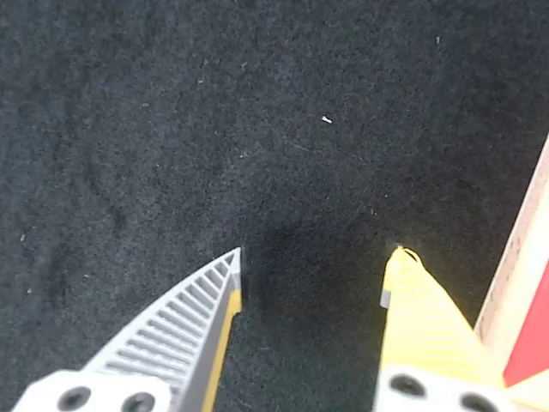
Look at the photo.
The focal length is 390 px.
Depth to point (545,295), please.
~12.9 centimeters
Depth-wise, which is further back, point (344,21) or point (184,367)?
Point (344,21)
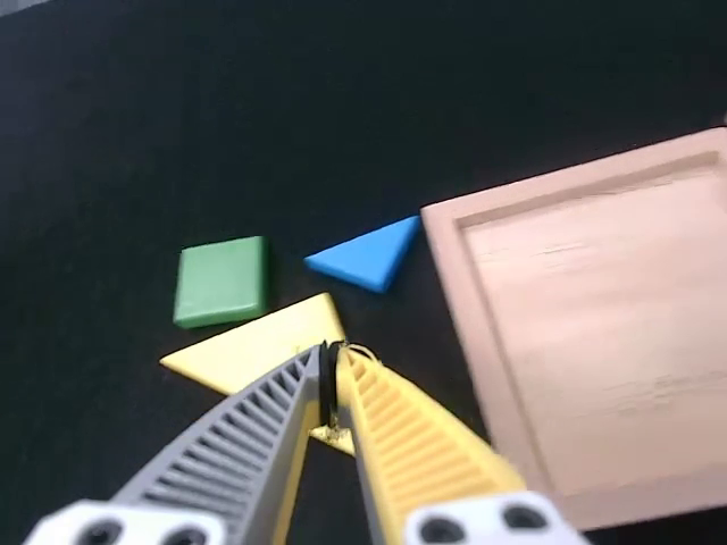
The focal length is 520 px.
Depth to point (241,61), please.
~27.8 centimeters
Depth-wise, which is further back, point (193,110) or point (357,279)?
Point (193,110)
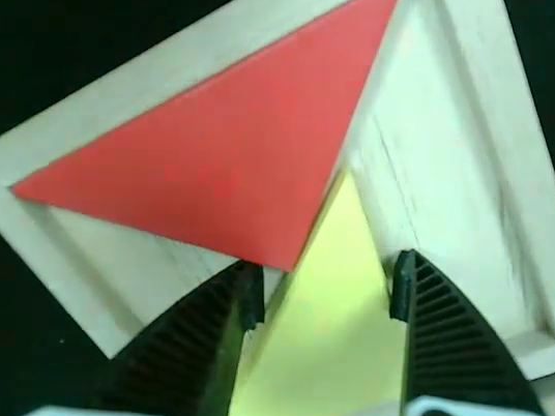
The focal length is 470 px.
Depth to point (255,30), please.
~9.9 centimeters
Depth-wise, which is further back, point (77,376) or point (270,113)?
Point (77,376)
